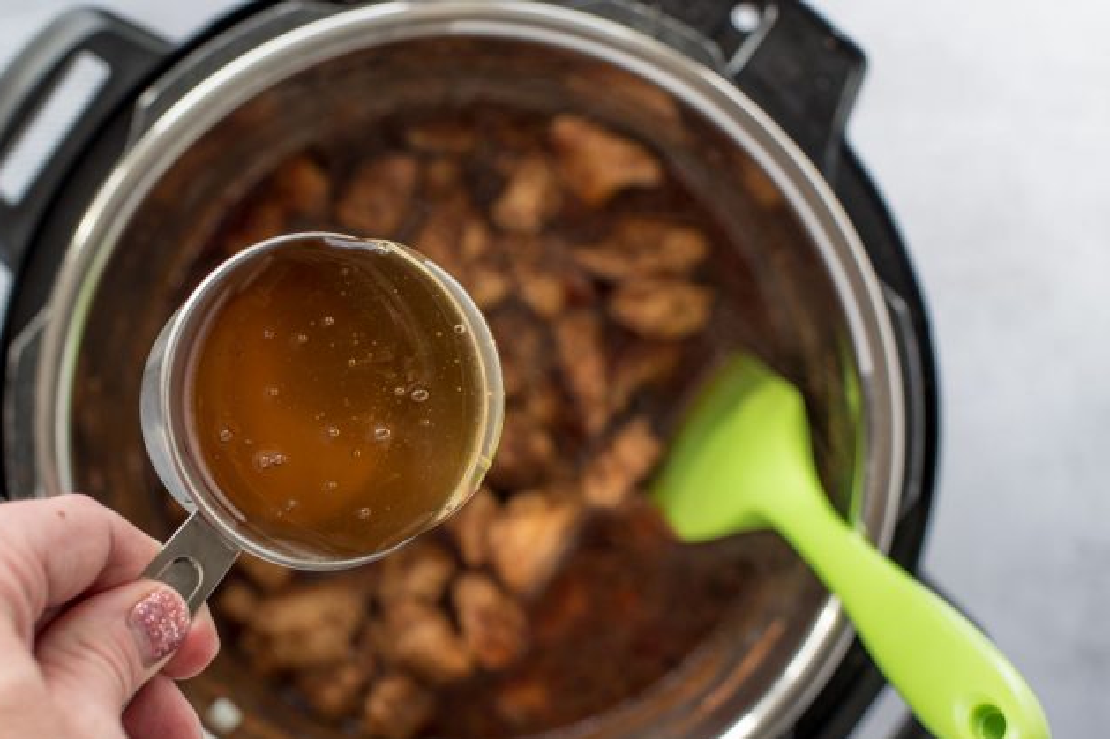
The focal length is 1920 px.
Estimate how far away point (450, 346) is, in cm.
43.2
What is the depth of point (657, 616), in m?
0.55
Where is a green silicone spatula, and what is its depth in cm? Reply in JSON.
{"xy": [876, 595], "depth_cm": 45.5}
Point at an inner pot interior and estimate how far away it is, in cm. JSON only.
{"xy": [745, 318], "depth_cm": 53.9}
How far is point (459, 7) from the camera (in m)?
0.49
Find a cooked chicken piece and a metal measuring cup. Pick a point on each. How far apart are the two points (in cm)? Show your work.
Cooked chicken piece: pixel (645, 249), depth ≈ 53.6 cm
Metal measuring cup: pixel (189, 473), depth ≈ 42.2 cm
Difference in the image plane ≈ 13.0 cm
Depth difference = 53.6 − 42.2 = 11.4 cm
Total distance = √(difference in the image plane² + depth difference²) = √(13.0² + 11.4²) = 17.3 cm
